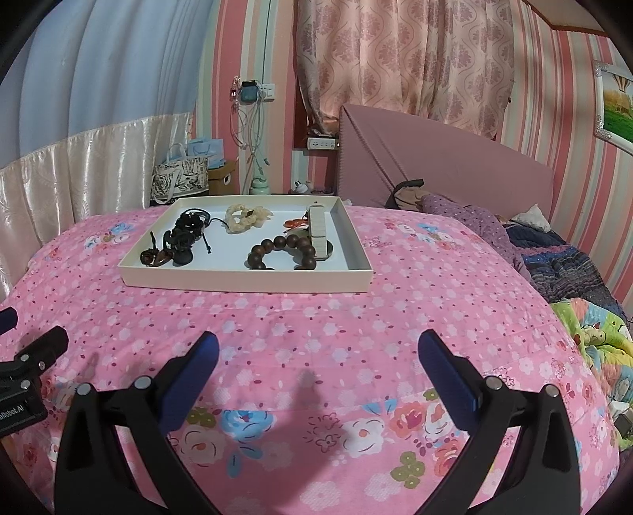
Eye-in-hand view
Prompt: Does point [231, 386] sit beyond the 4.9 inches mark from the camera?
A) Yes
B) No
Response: A)

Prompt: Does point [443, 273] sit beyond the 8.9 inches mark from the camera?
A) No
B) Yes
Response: B)

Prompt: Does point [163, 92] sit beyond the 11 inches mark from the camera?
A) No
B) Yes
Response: B)

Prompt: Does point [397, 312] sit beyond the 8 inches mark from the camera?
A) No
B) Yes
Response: B)

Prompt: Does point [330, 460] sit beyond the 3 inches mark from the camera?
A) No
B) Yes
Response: B)

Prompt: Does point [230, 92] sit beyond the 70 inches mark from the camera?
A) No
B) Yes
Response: A)

